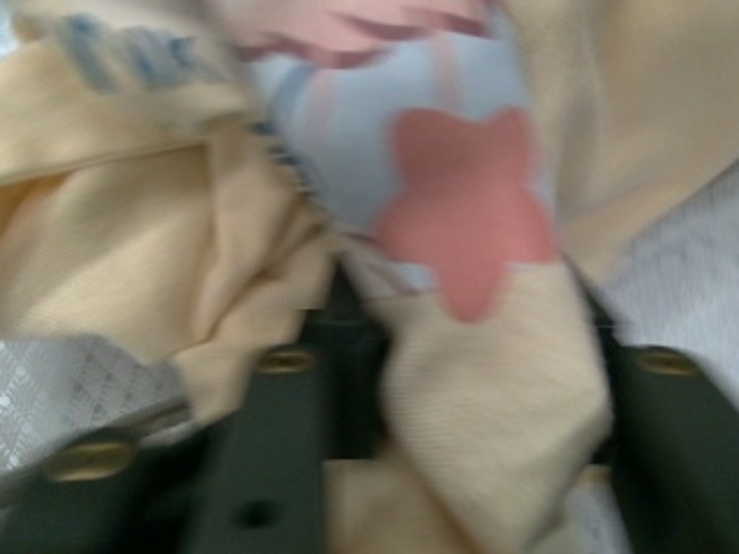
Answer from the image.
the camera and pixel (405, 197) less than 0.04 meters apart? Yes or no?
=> no
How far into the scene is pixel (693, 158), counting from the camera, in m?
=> Around 0.135 meters.
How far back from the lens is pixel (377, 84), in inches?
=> About 2.9 inches.
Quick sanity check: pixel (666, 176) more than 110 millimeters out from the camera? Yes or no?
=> yes
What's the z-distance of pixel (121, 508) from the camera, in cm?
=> Around 5.4 centimeters.
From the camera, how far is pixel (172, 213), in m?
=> 0.098 meters.
